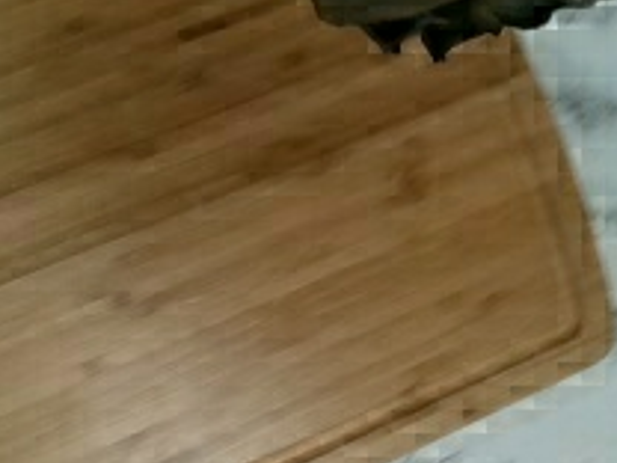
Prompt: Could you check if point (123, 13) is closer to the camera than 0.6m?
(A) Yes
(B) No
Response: A

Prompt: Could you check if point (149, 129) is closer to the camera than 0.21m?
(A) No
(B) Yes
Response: A

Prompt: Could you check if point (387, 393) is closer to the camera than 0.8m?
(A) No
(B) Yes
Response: B

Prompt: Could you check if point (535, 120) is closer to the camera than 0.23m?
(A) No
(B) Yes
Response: A

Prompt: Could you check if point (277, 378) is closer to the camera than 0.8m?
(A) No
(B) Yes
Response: B

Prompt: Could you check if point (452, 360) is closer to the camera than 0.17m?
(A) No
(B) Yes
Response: A

